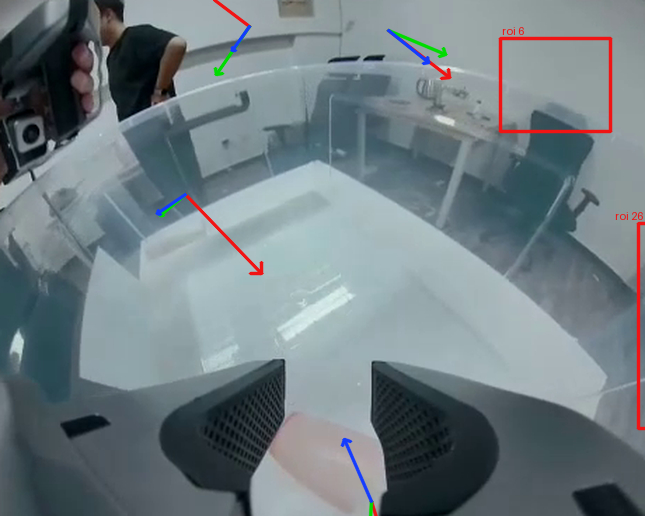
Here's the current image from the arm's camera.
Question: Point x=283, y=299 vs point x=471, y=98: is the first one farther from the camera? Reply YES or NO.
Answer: YES

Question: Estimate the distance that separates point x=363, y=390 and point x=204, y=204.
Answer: 0.540 m

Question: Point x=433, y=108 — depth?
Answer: Somewhere near 0.212 m.

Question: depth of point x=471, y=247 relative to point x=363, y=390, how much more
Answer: I'd say 0.114 m.

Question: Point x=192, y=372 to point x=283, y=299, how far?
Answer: Roughly 0.183 m in a straight line.

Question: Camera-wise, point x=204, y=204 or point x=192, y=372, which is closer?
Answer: Point x=192, y=372.

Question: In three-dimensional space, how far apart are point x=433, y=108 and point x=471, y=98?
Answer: It's about 0.061 m.

